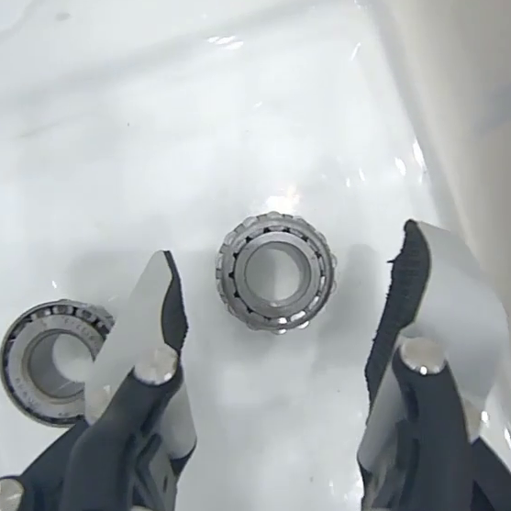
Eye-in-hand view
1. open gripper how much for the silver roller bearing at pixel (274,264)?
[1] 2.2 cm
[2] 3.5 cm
[2] 3.5 cm
